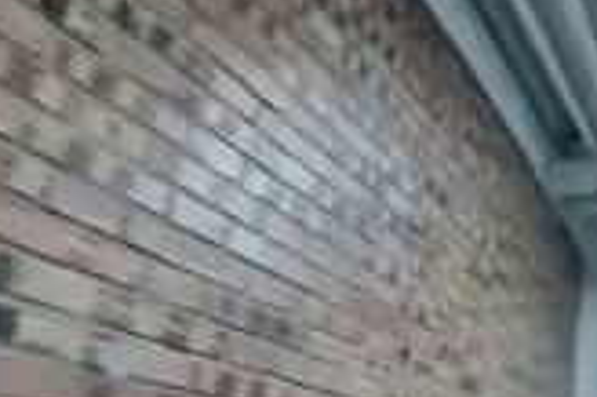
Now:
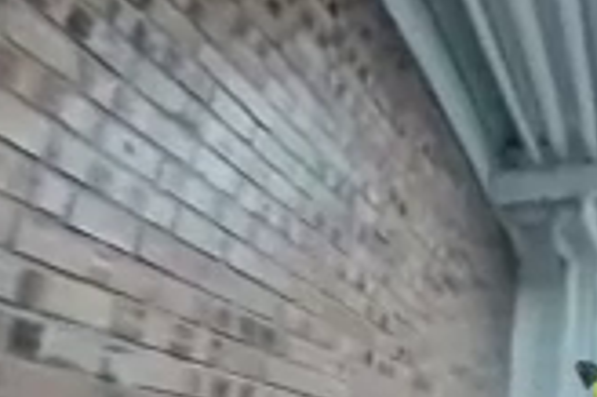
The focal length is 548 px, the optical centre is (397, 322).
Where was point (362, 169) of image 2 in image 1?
[391, 155]
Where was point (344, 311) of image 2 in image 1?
[373, 305]
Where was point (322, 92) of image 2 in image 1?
[341, 74]
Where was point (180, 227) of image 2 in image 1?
[174, 211]
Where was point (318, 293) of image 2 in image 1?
[342, 285]
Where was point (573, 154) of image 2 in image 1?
out of view
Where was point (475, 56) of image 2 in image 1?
[522, 41]
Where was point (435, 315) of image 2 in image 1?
[484, 312]
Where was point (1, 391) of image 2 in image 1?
out of view
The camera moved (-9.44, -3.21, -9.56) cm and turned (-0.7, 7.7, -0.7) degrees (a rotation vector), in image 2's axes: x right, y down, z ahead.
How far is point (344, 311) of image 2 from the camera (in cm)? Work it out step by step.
Match in image 1: (373, 305)
Lens distortion: small
Corrected for the turn = (373, 305) rotated by (0.7, -7.7, 0.7) degrees = (299, 297)
Parallax in x = 299 - 344 = -45 px
Pixels from centre = 299 - 397 = -98 px
Depth = (focal length × move right - pixels from centre × move ahead) / parallax = (548 × (-9.44) - (-98) × (-9.56)) / (-45) = (-5173.12 - 936.88) / (-45) = -6110 / (-45) = 135.8 cm
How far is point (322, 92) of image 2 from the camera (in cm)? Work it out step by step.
Match in image 1: (341, 74)
Lens distortion: too large to triangulate
Depth ≈ 122.4 cm
